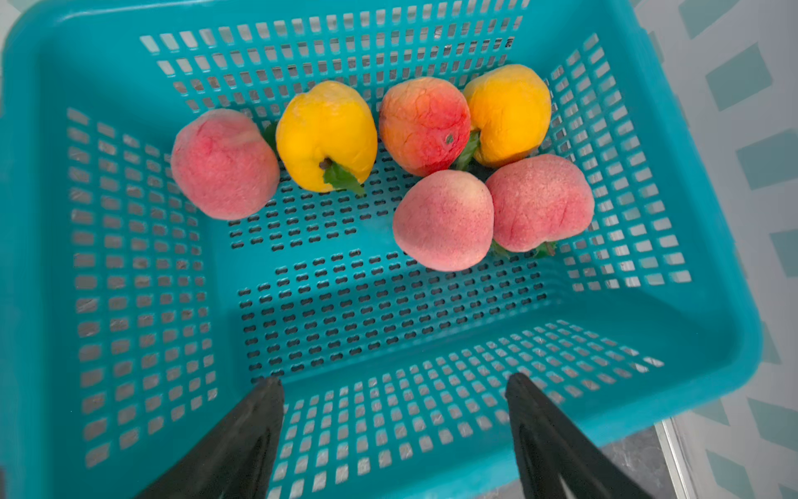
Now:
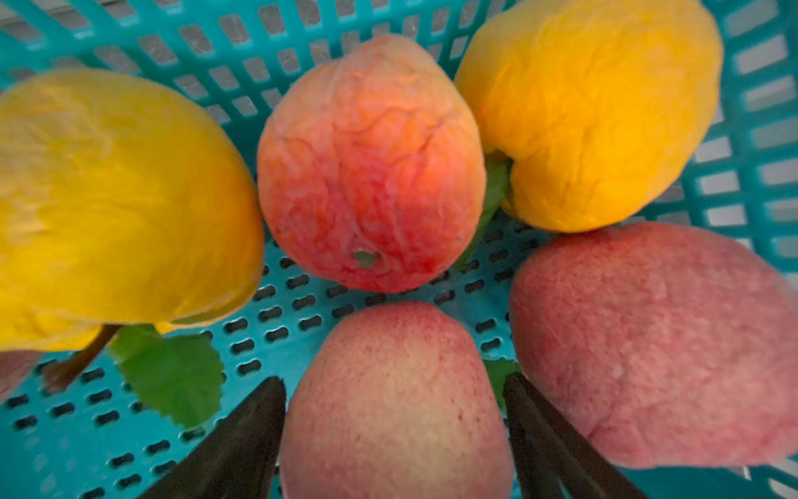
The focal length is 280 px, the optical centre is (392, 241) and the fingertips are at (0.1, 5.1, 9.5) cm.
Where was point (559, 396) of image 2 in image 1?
[499, 217]
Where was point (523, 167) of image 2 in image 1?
[484, 130]
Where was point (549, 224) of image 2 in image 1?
[494, 155]
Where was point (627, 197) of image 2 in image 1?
[520, 135]
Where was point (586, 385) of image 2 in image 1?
[507, 205]
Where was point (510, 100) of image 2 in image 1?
[477, 102]
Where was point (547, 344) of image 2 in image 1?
[494, 197]
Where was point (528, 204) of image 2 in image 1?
[486, 146]
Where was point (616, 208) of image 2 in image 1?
[517, 141]
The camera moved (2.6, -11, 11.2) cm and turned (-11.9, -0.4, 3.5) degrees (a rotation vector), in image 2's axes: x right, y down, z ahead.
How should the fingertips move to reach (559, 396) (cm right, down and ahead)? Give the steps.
Match in image 1: (499, 217)
Lens distortion: small
Corrected for the turn = (499, 217) rotated by (11.9, 0.4, -3.5) degrees = (502, 149)
Disparity in y = 149 - 396 = -247 px
Pixels from centre = 149 - 241 = -92 px
Depth = (focal length * move down - pixels from centre * move ahead) / disparity = (280 * (-11) - (-92) * 11.2) / (-247) = (-3080 - (-1030.4)) / (-247) = -2049.6 / (-247) = 8.3 cm
Right of the camera ~ 5.0 cm
Down from the camera ~ 4.3 cm
From the fingertips = (right, down, depth) - fingertips = (5.0, 4.3, 8.3) - (0.1, 5.1, 9.5) = (4.9, -0.8, -1.2) cm
Between the fingers? maybe
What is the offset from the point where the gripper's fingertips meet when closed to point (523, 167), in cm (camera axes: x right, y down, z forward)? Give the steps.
Match in image 1: (484, 130)
Lens distortion: small, but non-square pixels can throw off triangulation
Estimated depth ~ 8.8 cm
Right of the camera = (x - centre x) * depth / focal length = (523 - 392) * 8.8 / 280 = 4.1 cm
Down from the camera = (y - centre y) * depth / focal length = (167 - 241) * 8.8 / 280 = -2.3 cm
From the fingertips = (right, down, depth) - fingertips = (4.1, -2.3, 8.8) - (0.1, 5.1, 9.5) = (4.0, -7.4, -0.7) cm
Between the fingers? no
